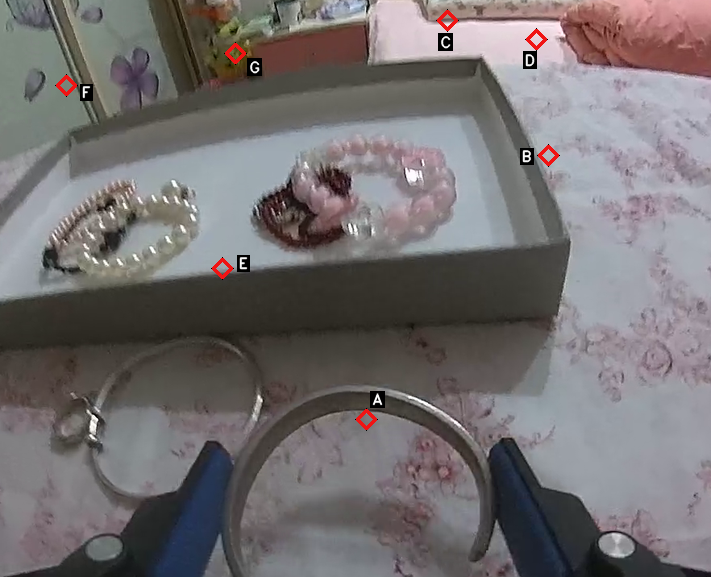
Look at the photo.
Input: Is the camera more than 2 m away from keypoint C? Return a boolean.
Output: false
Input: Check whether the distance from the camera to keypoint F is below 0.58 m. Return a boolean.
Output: false
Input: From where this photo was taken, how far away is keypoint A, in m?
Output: ~0.16 m
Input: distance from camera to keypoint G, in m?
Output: ~1.94 m
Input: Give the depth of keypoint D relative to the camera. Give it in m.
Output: ~1.35 m
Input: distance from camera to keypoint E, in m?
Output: ~0.22 m
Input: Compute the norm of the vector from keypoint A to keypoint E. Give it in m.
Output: ~0.11 m
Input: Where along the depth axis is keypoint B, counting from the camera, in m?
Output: ~0.26 m
